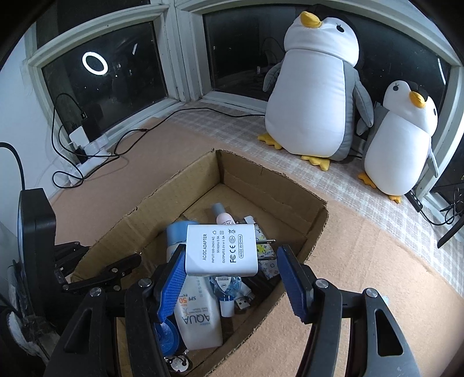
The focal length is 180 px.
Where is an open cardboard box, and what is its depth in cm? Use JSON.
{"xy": [270, 188], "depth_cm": 21.6}
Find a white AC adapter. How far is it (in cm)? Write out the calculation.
Position in the image: (222, 251)
Opposite edges: (186, 250), (256, 249)
Size in pixels = √((256 - 186)² + (250 - 249)²) = 70 px
True size ≈ 4.5 cm
Depth = focal length × true size / size in pixels = 180 × 4.5 / 70 = 11.6 cm
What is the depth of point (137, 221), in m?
0.190
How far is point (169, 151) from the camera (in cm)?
34.9
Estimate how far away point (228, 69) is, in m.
0.435
